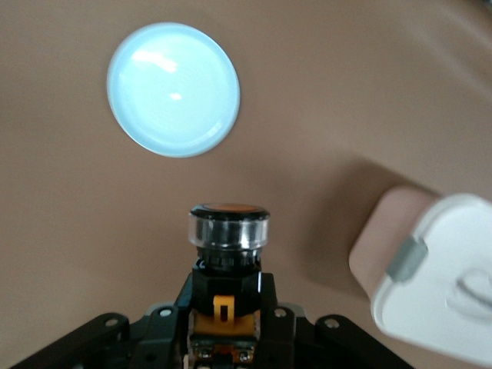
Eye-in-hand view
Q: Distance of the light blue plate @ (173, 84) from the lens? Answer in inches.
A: That's 17.4 inches.
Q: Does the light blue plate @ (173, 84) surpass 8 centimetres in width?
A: Yes
